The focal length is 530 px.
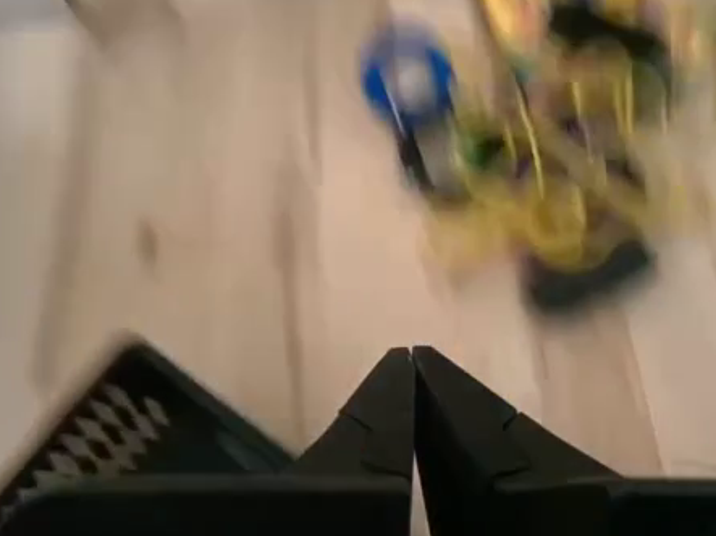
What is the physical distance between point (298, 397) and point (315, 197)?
0.292ft

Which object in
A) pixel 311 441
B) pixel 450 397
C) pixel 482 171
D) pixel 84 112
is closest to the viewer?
pixel 450 397

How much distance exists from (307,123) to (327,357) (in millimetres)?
112

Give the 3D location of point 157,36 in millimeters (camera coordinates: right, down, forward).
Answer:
(-104, -121, 275)

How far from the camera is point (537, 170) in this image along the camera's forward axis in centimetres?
21.6

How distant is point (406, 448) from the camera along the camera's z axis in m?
0.07

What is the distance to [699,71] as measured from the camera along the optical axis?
24.4 cm

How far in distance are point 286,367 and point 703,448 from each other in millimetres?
165

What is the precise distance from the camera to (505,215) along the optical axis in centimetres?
21.9

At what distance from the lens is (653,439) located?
198 mm

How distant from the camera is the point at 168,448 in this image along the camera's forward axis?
20.9cm

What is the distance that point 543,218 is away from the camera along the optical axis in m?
0.21

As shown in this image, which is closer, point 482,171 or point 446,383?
point 446,383

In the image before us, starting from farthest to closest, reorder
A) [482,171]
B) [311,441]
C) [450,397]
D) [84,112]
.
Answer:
[84,112], [482,171], [311,441], [450,397]

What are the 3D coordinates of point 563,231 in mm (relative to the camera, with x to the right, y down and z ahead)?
(81, -14, 204)

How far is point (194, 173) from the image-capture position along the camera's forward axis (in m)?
0.25

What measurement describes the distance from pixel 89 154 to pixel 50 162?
0.063 ft

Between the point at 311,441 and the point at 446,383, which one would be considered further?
the point at 311,441

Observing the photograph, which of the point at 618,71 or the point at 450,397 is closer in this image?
the point at 450,397

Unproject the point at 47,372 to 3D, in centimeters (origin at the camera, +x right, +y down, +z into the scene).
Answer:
(-13.2, 4.5, 22.3)

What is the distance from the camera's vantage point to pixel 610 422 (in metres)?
0.20

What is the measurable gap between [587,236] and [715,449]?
9.4 centimetres

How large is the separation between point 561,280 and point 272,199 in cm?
13.0
